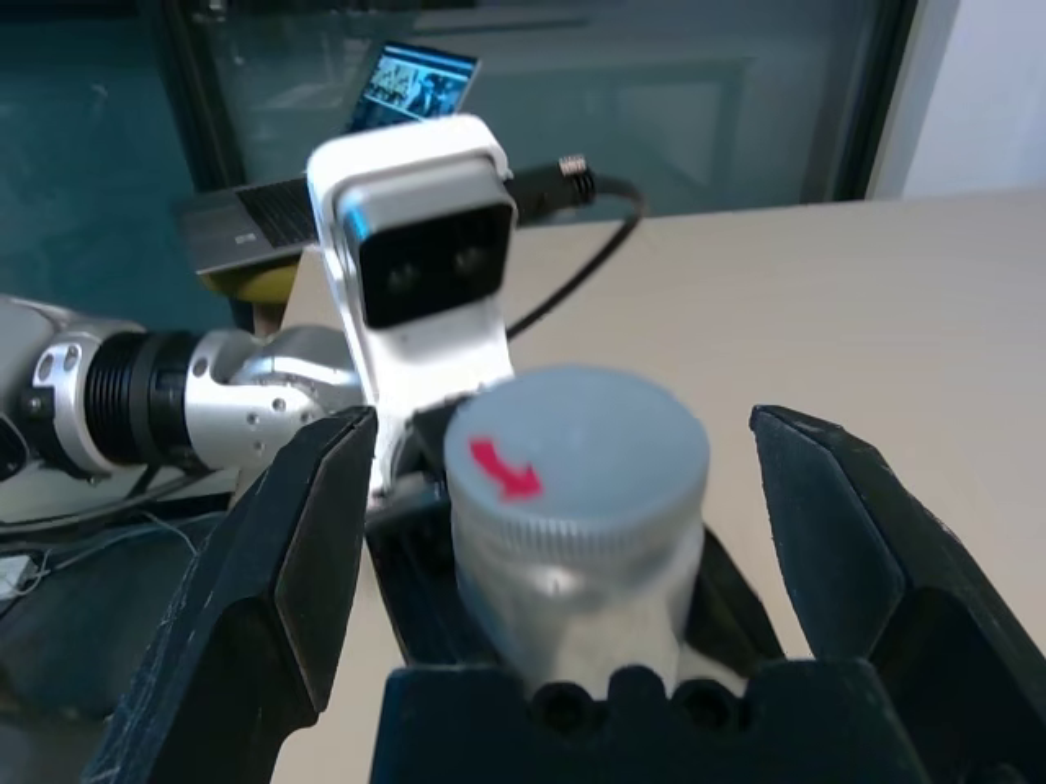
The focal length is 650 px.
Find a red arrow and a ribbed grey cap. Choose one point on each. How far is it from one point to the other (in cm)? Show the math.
Red arrow: pixel (520, 482), depth: about 12.6 cm
Ribbed grey cap: pixel (579, 464), depth: about 13.0 cm
Gap across the image: about 1.2 cm
Depth gap = 13.0 - 12.6 = 0.4 cm
Total distance = sqrt(gap across the image^2 + depth gap^2) = sqrt(1.2^2 + 0.4^2) = 1.3 cm
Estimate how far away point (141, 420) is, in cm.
26.5
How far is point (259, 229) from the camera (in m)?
0.768
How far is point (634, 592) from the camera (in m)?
0.127
